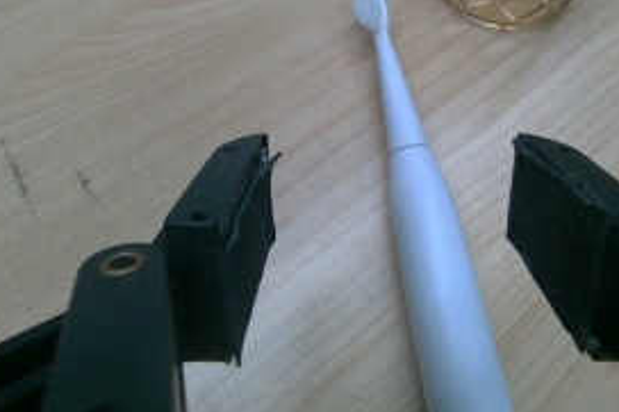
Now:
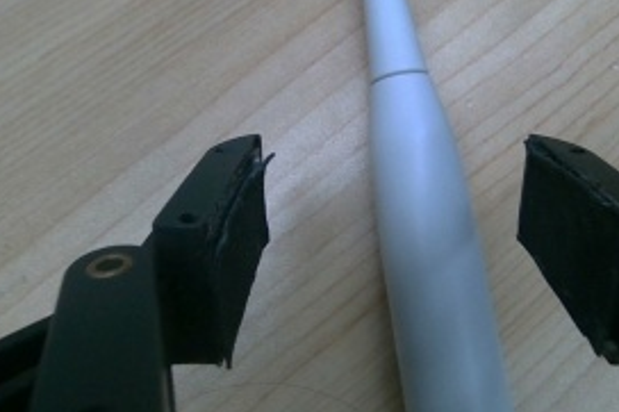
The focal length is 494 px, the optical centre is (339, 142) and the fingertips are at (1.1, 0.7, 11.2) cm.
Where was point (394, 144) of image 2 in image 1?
[408, 195]
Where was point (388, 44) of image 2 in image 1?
[401, 127]
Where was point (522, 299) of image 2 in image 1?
[510, 319]
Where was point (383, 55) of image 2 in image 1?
[398, 135]
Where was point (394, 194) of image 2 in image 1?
[409, 232]
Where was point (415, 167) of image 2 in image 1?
[424, 212]
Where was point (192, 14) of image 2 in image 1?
[256, 111]
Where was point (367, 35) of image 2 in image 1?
[385, 123]
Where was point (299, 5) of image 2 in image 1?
[334, 106]
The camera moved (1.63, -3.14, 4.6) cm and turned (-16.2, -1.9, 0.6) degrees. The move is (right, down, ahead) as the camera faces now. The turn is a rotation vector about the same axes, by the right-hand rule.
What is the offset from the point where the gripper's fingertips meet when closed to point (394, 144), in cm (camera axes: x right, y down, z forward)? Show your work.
Same point in image 1: (408, 195)
Lens distortion: small
Without the rotation = (408, 195) rotated by (16.2, 1.9, -0.6) degrees = (425, 53)
Disparity in y = 53 - 144 = -91 px
Pixels from centre = 53 - 142 = -89 px
Depth = (focal length * move down - pixels from centre * move ahead) / disparity = (494 * (-3.14) - (-89) * 4.6) / (-91) = (-1551.16 - (-409.4)) / (-91) = -1141.76 / (-91) = 12.5 cm
Right of the camera = (x - centre x) * depth / focal length = (394 - 339) * 12.5 / 494 = 1.4 cm
Down from the camera = (y - centre y) * depth / focal length = (144 - 142) * 12.5 / 494 = 0.1 cm
From the fingertips = (right, down, depth) - fingertips = (1.4, 0.1, 12.5) - (1.1, 0.7, 11.2) = (0.3, -0.6, 1.3) cm
Between the fingers? maybe
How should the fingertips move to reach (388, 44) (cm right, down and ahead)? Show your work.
Same point in image 1: (401, 127)
Lens distortion: small
Without the rotation = (401, 127) rotated by (16.2, 1.9, -0.6) degrees = (420, -19)
Disparity in y = -19 - 44 = -63 px
Pixels from centre = -19 - 142 = -161 px
Depth = (focal length * move down - pixels from centre * move ahead) / disparity = (494 * (-3.14) - (-161) * 4.6) / (-63) = (-1551.16 - (-740.6)) / (-63) = -810.56 / (-63) = 12.9 cm
Right of the camera = (x - centre x) * depth / focal length = (388 - 339) * 12.9 / 494 = 1.3 cm
Down from the camera = (y - centre y) * depth / focal length = (44 - 142) * 12.9 / 494 = -2.6 cm
From the fingertips = (right, down, depth) - fingertips = (1.3, -2.6, 12.9) - (1.1, 0.7, 11.2) = (0.2, -3.3, 1.7) cm
Between the fingers? no
